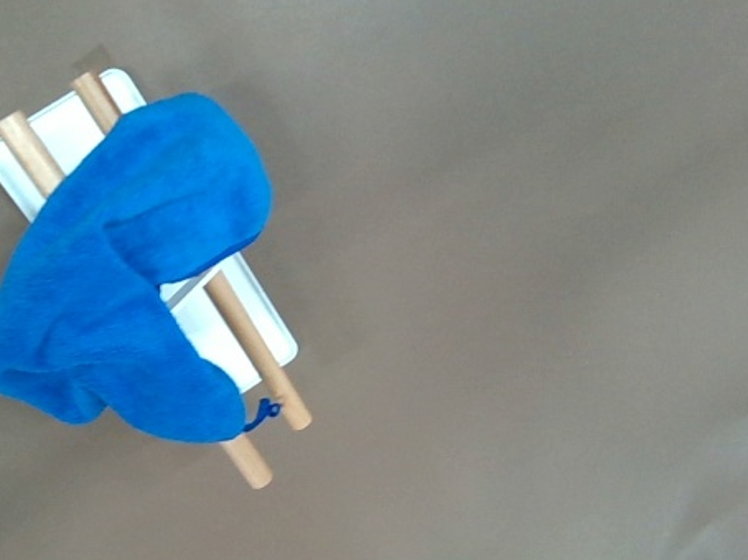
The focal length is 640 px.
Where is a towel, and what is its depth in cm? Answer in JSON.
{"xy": [81, 338], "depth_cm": 30.4}
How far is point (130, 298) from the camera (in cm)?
30.0
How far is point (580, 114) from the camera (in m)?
0.521
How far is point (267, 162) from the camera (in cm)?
45.7
